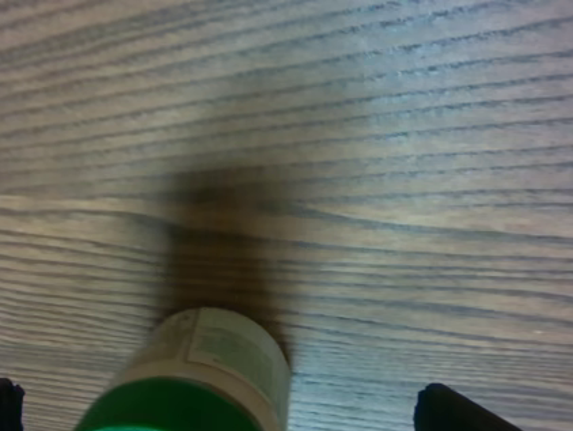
The end effector reaches the green-lidded jar with its fingertips after moving 12 millimeters left, 18 millimeters down and 9 millimeters forward.
